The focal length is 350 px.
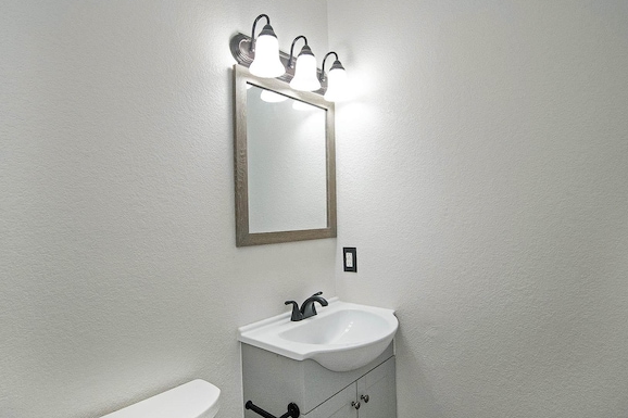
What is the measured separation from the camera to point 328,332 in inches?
65.1

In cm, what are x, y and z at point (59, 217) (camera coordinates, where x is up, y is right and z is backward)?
(-3, -73, -98)

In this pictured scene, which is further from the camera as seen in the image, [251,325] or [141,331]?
[251,325]

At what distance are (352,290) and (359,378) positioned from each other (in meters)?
0.49

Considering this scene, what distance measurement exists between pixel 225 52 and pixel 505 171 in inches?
49.1

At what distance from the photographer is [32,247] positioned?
93 cm

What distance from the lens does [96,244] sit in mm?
1050

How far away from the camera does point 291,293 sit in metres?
1.67

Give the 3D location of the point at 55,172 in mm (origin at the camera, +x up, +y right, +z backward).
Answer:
(106, -743, -982)

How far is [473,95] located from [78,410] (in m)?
1.82

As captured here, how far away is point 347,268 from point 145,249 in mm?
1059

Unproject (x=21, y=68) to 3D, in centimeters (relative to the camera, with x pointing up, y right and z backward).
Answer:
(38, -80, -94)

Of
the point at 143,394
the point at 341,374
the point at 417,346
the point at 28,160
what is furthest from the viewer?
the point at 417,346

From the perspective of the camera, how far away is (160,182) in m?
1.22

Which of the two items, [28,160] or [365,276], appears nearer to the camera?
[28,160]

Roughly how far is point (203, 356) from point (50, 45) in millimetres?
1138

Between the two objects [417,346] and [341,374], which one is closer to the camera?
[341,374]

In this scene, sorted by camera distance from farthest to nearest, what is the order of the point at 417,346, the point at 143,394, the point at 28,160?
the point at 417,346
the point at 143,394
the point at 28,160

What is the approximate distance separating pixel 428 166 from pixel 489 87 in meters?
0.40

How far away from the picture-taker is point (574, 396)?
131 cm

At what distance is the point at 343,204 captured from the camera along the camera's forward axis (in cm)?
189

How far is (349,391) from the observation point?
140 centimetres

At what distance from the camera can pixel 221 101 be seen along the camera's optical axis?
1.42 metres
